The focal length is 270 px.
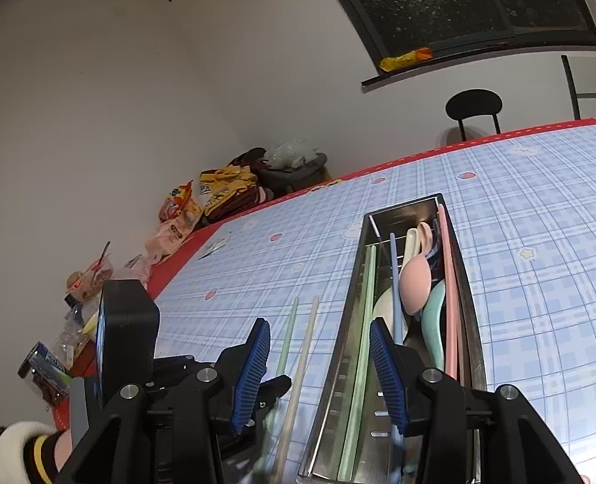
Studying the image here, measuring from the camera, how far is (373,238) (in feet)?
0.986

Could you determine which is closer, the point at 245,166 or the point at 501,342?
the point at 501,342

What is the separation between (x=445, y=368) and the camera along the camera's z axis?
13.5cm

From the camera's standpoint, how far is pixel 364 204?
0.442 metres

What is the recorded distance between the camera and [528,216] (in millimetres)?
215

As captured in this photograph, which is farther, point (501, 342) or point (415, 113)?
point (415, 113)

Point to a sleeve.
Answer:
(2,459)

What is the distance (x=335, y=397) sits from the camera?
0.147 metres

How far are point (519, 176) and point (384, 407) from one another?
347 mm

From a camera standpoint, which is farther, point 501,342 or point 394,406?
point 501,342

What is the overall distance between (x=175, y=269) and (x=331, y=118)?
3.257 ft

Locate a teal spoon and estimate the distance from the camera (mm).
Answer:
(435, 327), 157 mm

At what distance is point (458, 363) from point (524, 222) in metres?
0.192

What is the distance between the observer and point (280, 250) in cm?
45.3

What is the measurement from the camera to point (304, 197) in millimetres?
634

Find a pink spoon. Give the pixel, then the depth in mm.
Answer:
(415,287), 183 mm

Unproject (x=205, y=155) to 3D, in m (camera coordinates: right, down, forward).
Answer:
(-0.457, -0.427, 1.240)

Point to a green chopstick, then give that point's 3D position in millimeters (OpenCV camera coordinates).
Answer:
[363,358], at (47, 85, 181)

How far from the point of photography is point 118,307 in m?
0.105

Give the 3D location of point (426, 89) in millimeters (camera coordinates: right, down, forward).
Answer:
(555, -692, 973)

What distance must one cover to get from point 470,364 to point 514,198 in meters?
0.252

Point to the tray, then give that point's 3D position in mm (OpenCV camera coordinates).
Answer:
(466,315), at (103, 45, 139)
